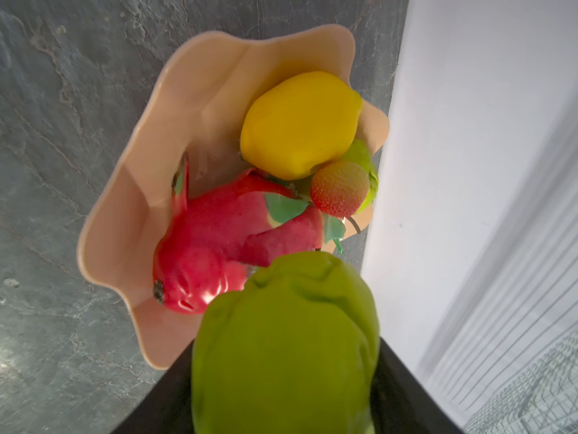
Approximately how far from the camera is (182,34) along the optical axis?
0.497 ft

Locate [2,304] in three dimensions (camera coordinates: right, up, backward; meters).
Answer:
(-0.181, -0.051, -0.149)

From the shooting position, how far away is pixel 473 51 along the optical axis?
275 millimetres

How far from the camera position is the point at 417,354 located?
1.846 feet

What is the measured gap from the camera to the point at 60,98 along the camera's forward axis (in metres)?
0.128

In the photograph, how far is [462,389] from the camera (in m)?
0.510

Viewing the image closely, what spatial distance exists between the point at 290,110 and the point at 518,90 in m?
0.273

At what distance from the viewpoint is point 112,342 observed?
21.1 cm

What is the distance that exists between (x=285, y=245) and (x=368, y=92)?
23.2cm

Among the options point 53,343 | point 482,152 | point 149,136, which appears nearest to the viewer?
point 149,136

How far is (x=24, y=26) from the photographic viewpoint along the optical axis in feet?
0.361

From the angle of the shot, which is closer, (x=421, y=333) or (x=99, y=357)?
(x=99, y=357)

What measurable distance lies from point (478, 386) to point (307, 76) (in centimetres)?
60.8

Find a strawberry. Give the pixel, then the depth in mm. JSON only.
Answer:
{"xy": [340, 187], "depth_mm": 159}

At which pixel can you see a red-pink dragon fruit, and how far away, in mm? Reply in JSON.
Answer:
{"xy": [223, 248], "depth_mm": 132}

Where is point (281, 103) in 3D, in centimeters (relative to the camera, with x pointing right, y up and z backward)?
(-0.5, 6.6, -15.1)

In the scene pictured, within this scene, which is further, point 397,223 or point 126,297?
point 397,223

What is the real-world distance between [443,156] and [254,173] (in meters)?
0.298

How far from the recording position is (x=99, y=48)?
0.425ft

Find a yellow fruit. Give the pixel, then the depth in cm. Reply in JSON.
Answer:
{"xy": [298, 123], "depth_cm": 14.8}

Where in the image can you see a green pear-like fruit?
[287,337]
